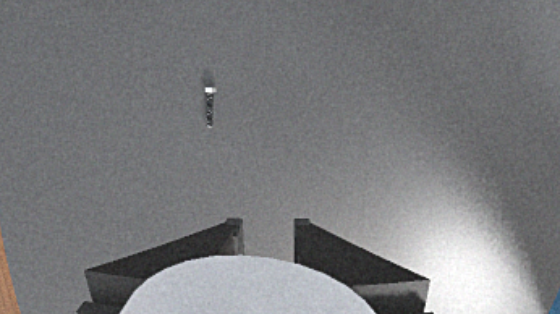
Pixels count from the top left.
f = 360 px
<question>Is the gripper to the left of the bolt located at 209,104 in the image? Yes or no?</question>
<answer>No</answer>
<question>How far should the hand move laterally to line up with the surface at 353,206?</question>
<answer>Right: 5.6 centimeters</answer>
<question>Find: distance between gripper tips and the surface at 224,216.</question>
<answer>13.4 centimeters</answer>
<question>Give the straight-line distance between the surface at 41,180 and the tool tip.</question>
<answer>25.0 centimeters</answer>
<question>Along the direction of approach, how far does the bolt located at 209,104 lie ahead of the tips?</question>
<answer>11.4 centimeters</answer>
<question>Does the TCP fall short of the surface at 353,206 after 8 centimeters along its heading? Yes or no?</question>
<answer>Yes</answer>
